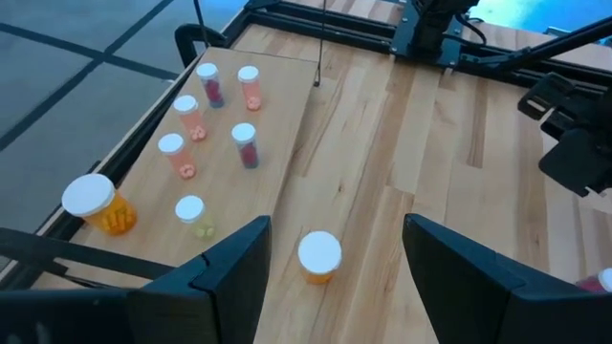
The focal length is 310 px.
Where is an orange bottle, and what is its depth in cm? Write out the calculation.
Pixel: (320, 257)
Edge pixels: (297, 257), (341, 257)
Size in the image = 341 - 297 = 44 px
True size: about 4.5 cm
Depth = focal length * true size / size in the image = 310 * 4.5 / 44 = 31.7 cm
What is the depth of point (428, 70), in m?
0.581
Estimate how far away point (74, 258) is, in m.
0.201
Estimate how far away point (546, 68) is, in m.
0.563
